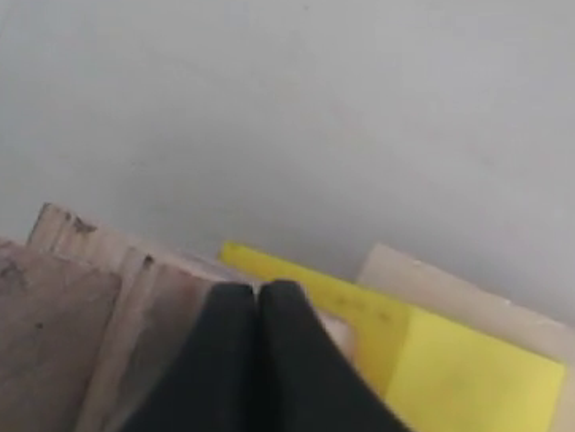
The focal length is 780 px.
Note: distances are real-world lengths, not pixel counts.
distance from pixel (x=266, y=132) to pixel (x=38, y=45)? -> roughly 13.9 in
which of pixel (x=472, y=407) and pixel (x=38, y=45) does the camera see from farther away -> pixel (x=38, y=45)
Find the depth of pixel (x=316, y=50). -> roughly 16.3 in
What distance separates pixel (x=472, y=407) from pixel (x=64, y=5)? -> roughly 23.5 in
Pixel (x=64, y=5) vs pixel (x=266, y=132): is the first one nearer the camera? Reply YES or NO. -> NO
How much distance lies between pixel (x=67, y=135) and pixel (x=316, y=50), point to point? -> roughly 9.9 in
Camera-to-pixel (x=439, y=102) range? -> roughly 13.6 in
